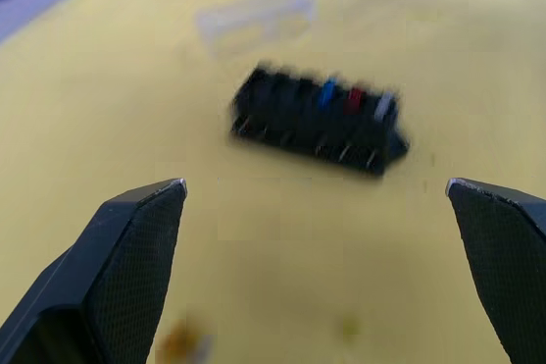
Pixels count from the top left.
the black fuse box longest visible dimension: 10.1 centimeters
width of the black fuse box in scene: 4.7 centimeters
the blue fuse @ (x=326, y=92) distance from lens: 21.6 centimeters
